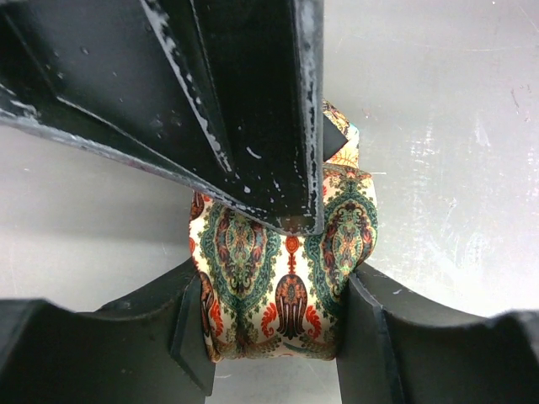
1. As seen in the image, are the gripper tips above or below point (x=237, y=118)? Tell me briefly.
The gripper tips appear below point (x=237, y=118) in the image.
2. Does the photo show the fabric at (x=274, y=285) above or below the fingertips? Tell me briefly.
The fabric at (x=274, y=285) appears below the fingertips in the photo.
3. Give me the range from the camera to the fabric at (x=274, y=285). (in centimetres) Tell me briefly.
Around 10.0cm.
